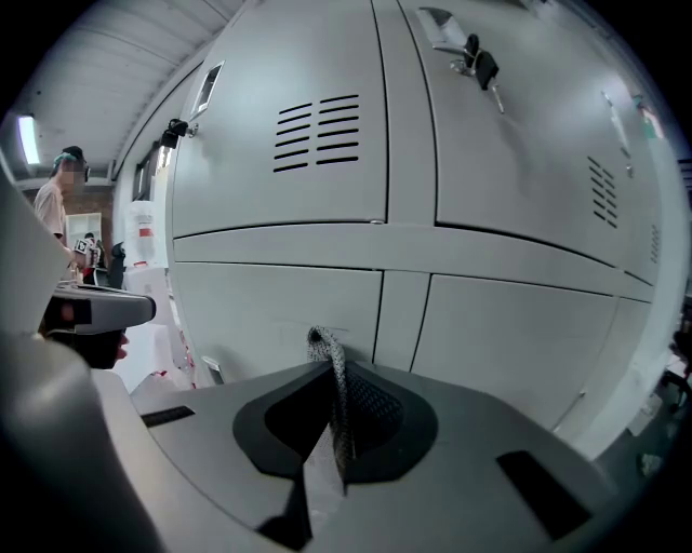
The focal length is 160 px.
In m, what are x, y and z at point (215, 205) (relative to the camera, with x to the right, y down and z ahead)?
(-0.124, -0.071, 0.126)

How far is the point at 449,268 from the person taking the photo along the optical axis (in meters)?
0.10

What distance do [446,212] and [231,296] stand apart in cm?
19.1

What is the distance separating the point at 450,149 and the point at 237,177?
0.546 ft

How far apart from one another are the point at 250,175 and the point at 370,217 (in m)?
0.11

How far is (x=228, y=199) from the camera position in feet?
0.40

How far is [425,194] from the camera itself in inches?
3.49

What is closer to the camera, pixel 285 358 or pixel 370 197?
pixel 370 197

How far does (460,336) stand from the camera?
10.1 centimetres

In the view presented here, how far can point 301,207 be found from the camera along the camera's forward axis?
0.11 meters

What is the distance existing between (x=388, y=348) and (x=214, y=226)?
19.2 cm

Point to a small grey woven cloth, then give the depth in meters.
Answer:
[323,348], 0.112 meters

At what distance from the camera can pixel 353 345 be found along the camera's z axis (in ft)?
0.40

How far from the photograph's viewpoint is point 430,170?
84mm

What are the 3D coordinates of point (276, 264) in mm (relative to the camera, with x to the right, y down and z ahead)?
(-53, -12, 122)

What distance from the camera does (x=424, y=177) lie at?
0.283ft

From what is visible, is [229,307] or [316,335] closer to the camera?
[316,335]

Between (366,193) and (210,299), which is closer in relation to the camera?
(366,193)
